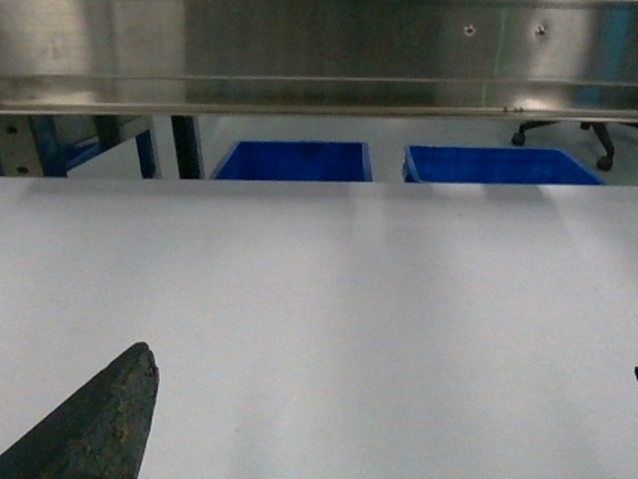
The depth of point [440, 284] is 44.7 centimetres.
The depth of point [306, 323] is 41.3 centimetres.
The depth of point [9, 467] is 7.4 centimetres.
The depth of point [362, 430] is 33.4 centimetres.
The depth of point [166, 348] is 39.5 centimetres.
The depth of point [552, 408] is 34.4 centimetres.
